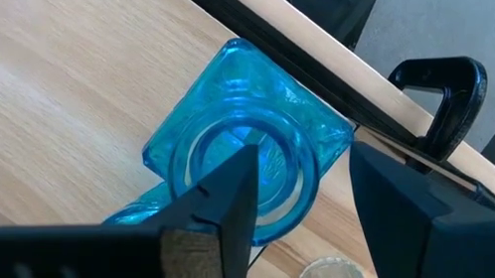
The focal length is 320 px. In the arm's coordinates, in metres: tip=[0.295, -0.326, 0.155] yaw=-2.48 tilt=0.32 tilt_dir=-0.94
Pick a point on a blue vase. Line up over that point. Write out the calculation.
Blue vase: at (207, 132)
Where the gripper would land: (306, 156)
Offset right in the image ≈ -0.034 m
Offset up in the image ≈ 0.008 m
Image right, in the arm's axes = (cos(yaw), sin(yaw)) = (cos(-2.48), sin(-2.48)) = (-0.789, -0.614)
Image up, in the arm's axes = (-sin(yaw), cos(yaw)) = (0.614, -0.789)
Move = offset right × image right + offset up × image up = -0.034 × (-0.789, -0.614) + 0.008 × (0.614, -0.789) = (0.032, 0.015) m
Goal = tip + move = (0.295, -0.326) + (0.032, 0.015) = (0.327, -0.311) m
Distance to move = √(0.032² + 0.015²) = 0.035 m
Lined up already (within 0.02 m)? 0.035 ≥ 0.02, so no
